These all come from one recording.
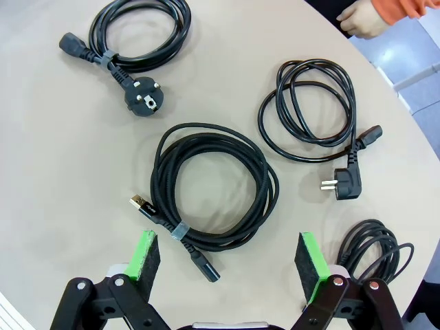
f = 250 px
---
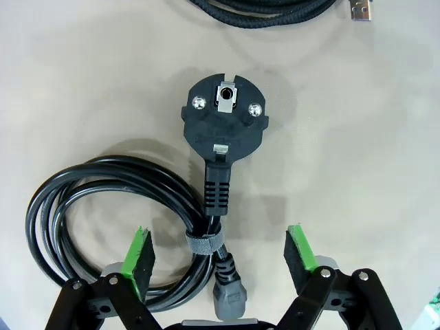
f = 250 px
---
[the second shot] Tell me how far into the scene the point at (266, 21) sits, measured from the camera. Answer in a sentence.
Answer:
It's about 92 millimetres away.
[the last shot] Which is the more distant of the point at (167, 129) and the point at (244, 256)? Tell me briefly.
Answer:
The point at (244, 256), I'd say.
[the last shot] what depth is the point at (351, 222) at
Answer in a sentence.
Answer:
It's 159 millimetres away.
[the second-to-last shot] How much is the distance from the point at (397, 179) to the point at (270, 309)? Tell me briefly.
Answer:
Somewhere around 263 millimetres.
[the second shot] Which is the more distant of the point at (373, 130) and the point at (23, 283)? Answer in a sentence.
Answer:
It would be the point at (23, 283).
